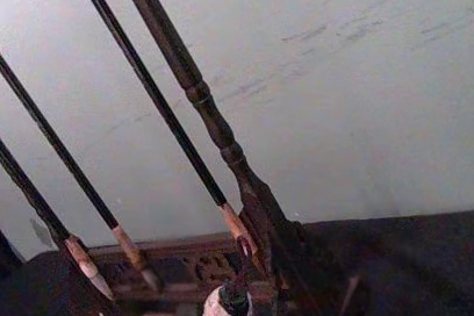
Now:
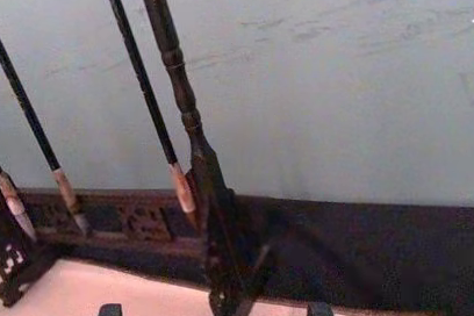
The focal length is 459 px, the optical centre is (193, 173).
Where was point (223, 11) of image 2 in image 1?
[261, 31]
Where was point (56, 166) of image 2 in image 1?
[114, 224]
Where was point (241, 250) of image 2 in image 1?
[321, 288]
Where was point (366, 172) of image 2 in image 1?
[462, 174]
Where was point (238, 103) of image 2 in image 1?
[298, 124]
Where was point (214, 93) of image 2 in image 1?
[270, 118]
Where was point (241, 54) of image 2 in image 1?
[289, 71]
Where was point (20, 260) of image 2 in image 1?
out of view
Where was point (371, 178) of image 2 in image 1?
[469, 180]
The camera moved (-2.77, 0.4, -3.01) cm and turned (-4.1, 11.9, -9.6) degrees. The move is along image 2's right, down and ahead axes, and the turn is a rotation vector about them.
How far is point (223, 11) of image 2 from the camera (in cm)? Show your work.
Match in image 1: (261, 31)
Lens distortion: small
Without the rotation = (261, 31) rotated by (4.1, -11.9, 9.6) degrees = (192, 2)
Parallax in x = 192 − 223 = -31 px
Pixels from centre = 192 − 193 = -1 px
Depth = (focal length × move right − pixels from centre × move ahead) / parallax = (459 × (-2.77) − (-1) × (-3.01)) / (-31) = (-1271.43 − 3.01) / (-31) = -1274.44 / (-31) = 41.1 cm
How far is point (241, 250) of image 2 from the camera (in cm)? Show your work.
Match in image 1: (321, 288)
Lens distortion: small
Without the rotation = (321, 288) rotated by (4.1, -11.9, 9.6) degrees = (205, 262)
Parallax in x = 205 − 241 = -36 px
Pixels from centre = 205 − 193 = 12 px
Depth = (focal length × move right − pixels from centre × move ahead) / parallax = (459 × (-2.77) − 12 × (-3.01)) / (-36) = (-1271.43 − (-36.12)) / (-36) = -1235.31 / (-36) = 34.3 cm
